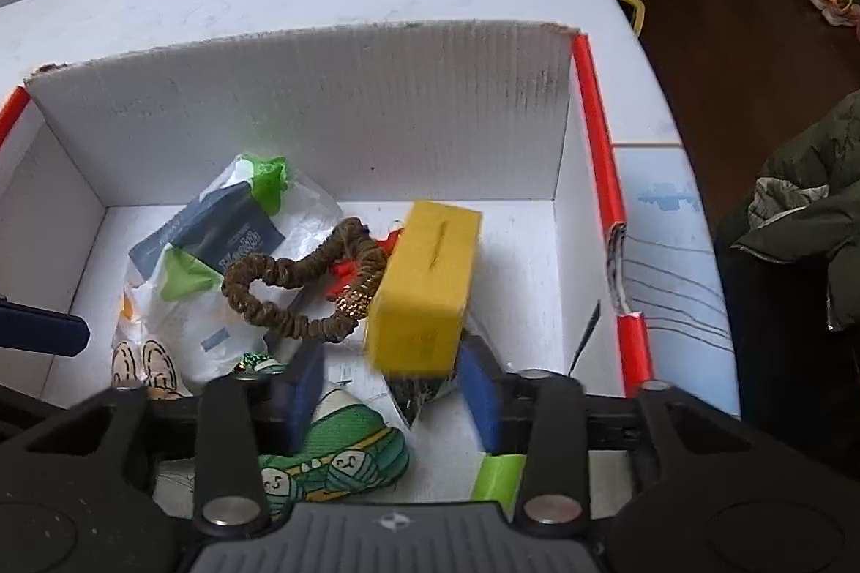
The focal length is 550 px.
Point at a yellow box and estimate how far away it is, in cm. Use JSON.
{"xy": [420, 304], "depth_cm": 17.2}
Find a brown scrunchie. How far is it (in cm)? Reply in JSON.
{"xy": [351, 241], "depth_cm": 25.1}
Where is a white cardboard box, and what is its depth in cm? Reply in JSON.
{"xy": [490, 118], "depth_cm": 24.0}
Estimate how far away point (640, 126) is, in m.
0.305
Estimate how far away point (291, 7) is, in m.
0.426
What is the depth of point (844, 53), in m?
1.387
